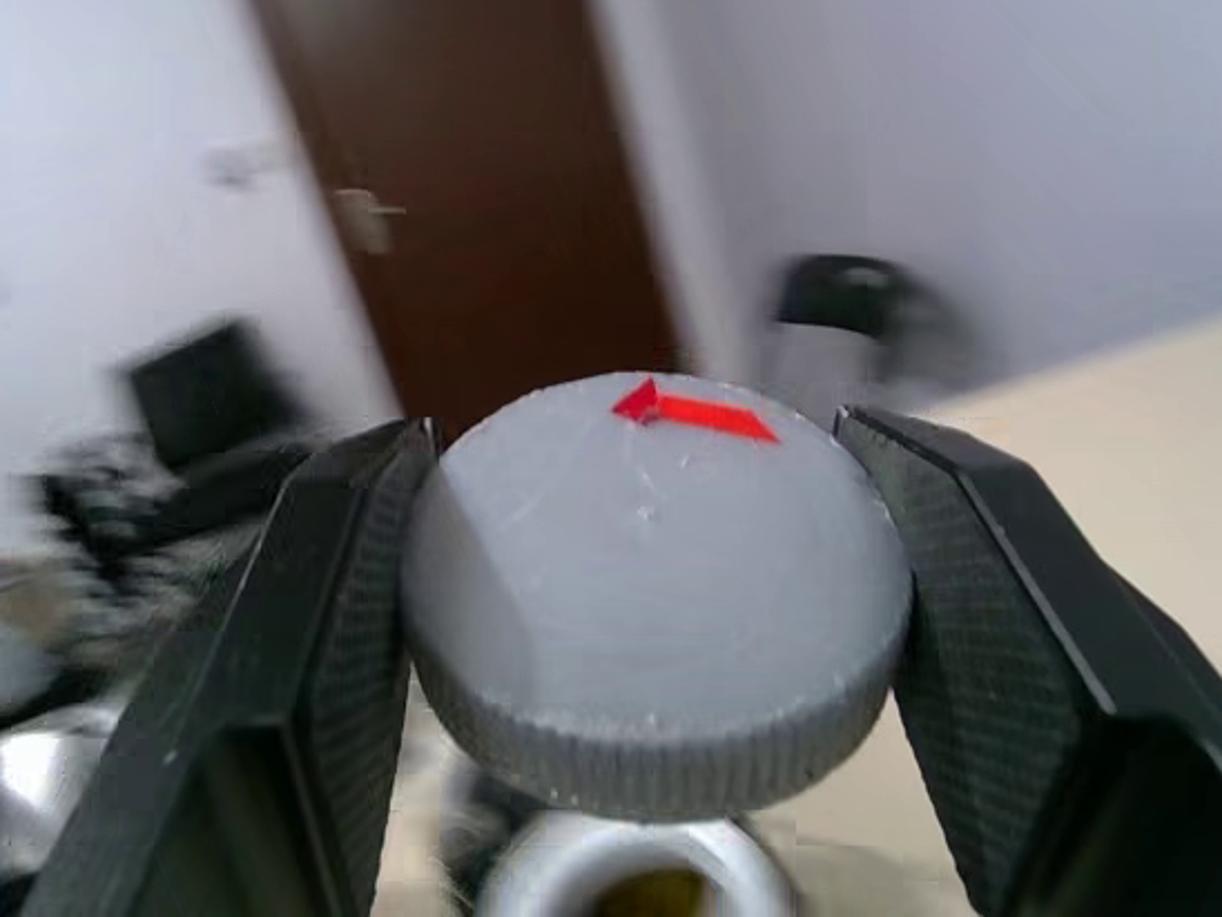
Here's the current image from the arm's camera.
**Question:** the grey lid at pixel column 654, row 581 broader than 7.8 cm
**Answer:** no

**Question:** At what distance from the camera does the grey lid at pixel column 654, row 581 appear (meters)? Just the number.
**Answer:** 0.078

